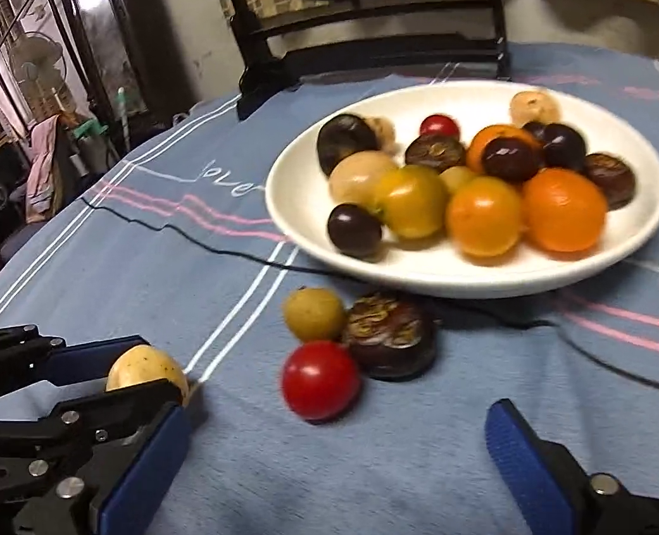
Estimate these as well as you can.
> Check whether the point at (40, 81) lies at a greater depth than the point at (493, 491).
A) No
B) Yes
B) Yes
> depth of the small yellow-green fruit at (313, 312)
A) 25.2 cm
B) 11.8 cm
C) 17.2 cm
C) 17.2 cm
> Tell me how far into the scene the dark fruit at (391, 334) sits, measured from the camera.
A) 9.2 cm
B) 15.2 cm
B) 15.2 cm
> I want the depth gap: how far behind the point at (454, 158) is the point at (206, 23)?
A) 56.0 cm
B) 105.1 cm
B) 105.1 cm
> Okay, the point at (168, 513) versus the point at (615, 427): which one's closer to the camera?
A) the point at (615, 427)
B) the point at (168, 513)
A) the point at (615, 427)
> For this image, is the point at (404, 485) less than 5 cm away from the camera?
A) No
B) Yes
A) No
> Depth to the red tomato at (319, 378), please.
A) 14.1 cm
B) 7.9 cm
A) 14.1 cm
